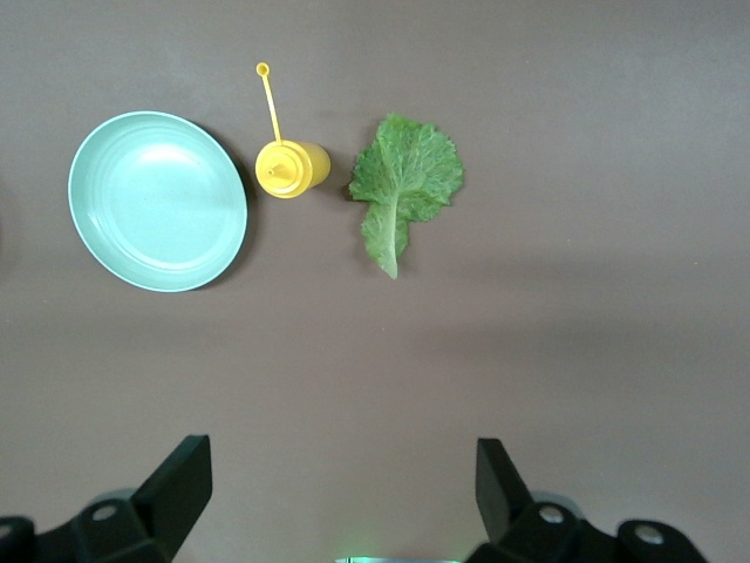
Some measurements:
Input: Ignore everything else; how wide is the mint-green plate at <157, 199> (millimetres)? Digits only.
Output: 197
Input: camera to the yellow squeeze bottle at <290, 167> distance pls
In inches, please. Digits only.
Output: 14.3
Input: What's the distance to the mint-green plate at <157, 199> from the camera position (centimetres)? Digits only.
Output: 51.9
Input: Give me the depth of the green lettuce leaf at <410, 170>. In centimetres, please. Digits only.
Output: 49.4
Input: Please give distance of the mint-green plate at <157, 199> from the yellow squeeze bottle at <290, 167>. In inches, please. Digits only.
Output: 9.4
